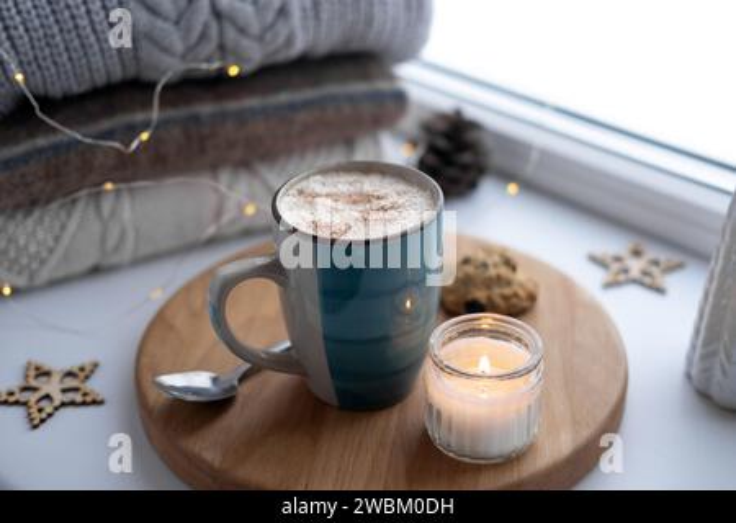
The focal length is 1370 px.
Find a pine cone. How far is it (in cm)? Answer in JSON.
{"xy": [453, 152], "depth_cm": 91.2}
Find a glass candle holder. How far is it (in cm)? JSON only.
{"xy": [483, 388], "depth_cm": 66.8}
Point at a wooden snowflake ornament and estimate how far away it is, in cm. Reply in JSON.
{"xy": [637, 268], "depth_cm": 82.8}
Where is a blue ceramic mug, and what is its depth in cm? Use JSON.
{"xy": [347, 303], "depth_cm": 66.1}
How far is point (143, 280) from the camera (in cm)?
82.4
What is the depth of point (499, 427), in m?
0.662
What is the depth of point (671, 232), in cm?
85.7
